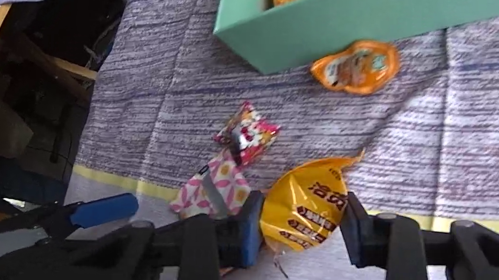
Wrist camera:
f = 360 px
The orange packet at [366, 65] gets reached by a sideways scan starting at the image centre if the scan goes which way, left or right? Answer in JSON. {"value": "right"}
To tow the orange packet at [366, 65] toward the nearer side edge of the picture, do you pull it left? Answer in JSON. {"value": "no"}
